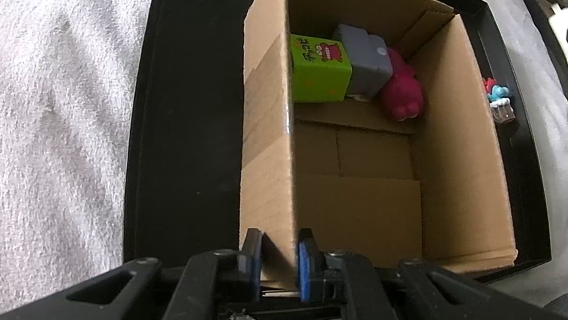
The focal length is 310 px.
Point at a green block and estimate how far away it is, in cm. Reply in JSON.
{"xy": [322, 70], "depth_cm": 20.2}
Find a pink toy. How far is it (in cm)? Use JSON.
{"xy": [401, 95], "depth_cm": 22.5}
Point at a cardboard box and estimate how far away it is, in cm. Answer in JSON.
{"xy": [382, 188], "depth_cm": 22.6}
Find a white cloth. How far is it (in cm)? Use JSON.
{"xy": [28, 78], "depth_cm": 19.3}
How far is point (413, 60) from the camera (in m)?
0.26
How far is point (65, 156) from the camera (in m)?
0.19
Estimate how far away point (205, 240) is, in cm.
19.8
